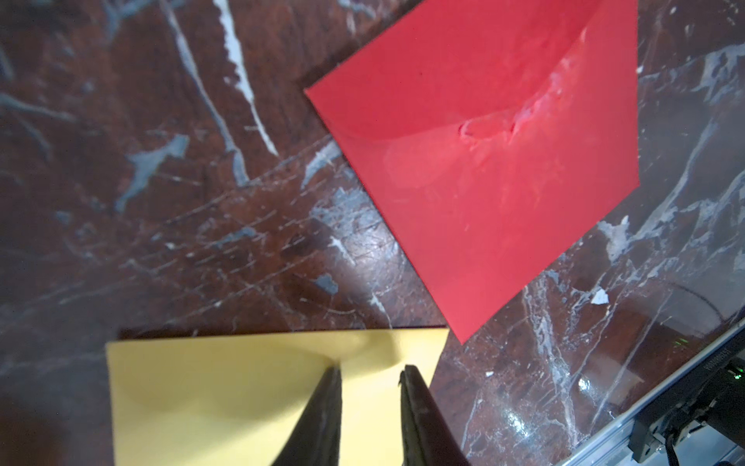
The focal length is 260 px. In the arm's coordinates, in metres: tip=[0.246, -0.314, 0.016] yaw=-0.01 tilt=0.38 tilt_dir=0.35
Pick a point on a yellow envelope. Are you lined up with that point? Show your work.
Yellow envelope: pixel (210, 399)
Where the gripper would land: (365, 366)
Offset right in the picture ≈ -0.051 m
Offset up in the picture ≈ 0.005 m (as if seen from straight overhead; perspective puts the point's pixel below the landing spot)
Picture right, in the arm's axes = (cos(yaw), sin(yaw)) = (cos(-0.01), sin(-0.01)) = (1.000, -0.010)
Picture up, in the arm's axes = (-sin(yaw), cos(yaw)) = (0.010, 1.000)
Move = offset right × picture right + offset up × picture up = -0.051 × (1.000, -0.010) + 0.005 × (0.010, 1.000) = (-0.051, 0.006) m
Goal = tip + move = (0.246, -0.314) + (-0.051, 0.006) = (0.195, -0.308) m
Distance to move = √((-0.051)² + 0.006²) = 0.051 m
Lined up (within 0.02 m)? 0.051 ≥ 0.02, so no
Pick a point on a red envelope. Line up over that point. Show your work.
Red envelope: pixel (477, 113)
Where the gripper would land: (365, 366)
Offset right in the picture ≈ 0.035 m
Offset up in the picture ≈ 0.084 m
Picture right, in the arm's axes = (cos(yaw), sin(yaw)) = (cos(-0.01), sin(-0.01)) = (1.000, -0.010)
Picture up, in the arm's axes = (-sin(yaw), cos(yaw)) = (0.010, 1.000)
Move = offset right × picture right + offset up × picture up = 0.035 × (1.000, -0.010) + 0.084 × (0.010, 1.000) = (0.036, 0.084) m
Goal = tip + move = (0.246, -0.314) + (0.036, 0.084) = (0.282, -0.230) m
Distance to move = √(0.036² + 0.084²) = 0.091 m
Lined up already (within 0.02 m)? 0.091 ≥ 0.02, so no
